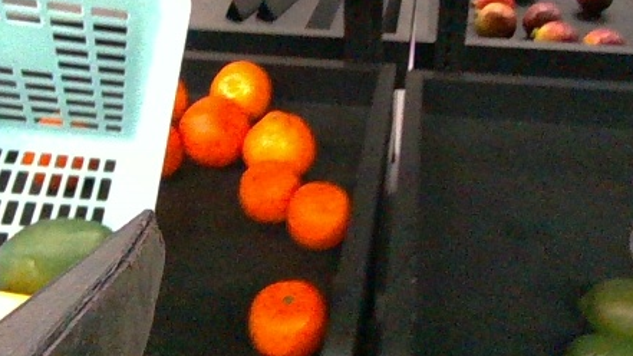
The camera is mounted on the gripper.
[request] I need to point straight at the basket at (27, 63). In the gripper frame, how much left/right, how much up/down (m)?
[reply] Left: 0.253 meters; down: 0.133 meters
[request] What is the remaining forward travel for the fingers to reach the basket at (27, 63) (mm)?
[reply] 324 millimeters
